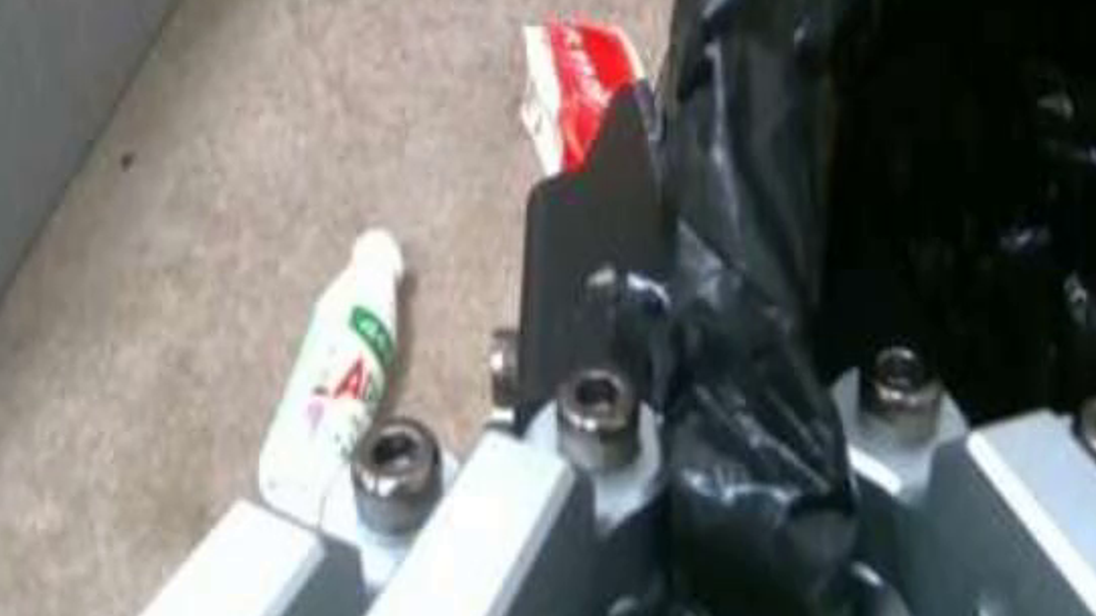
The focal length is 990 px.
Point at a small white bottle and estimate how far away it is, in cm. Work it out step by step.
Pixel: (345, 361)
Edge pixels: (297, 359), (384, 392)
Size in pixels = √((384 − 297)² + (392 − 359)²) = 93 px
Physical size ≈ 4.7 cm
Depth = focal length × physical size ÷ size in pixels = 990 × 4.7 ÷ 93 = 50.0 cm
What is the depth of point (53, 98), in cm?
65.5
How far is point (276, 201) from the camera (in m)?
0.662
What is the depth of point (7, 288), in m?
0.635
